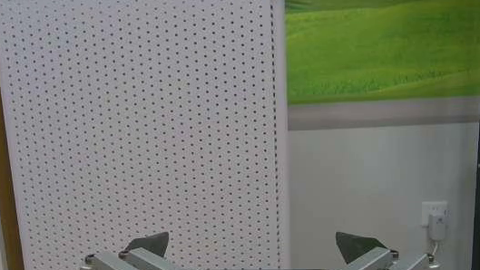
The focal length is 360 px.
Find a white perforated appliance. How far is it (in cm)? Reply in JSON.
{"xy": [141, 61], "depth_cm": 64.8}
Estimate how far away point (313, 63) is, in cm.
112.8
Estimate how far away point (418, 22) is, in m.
1.09
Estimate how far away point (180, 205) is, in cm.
68.6
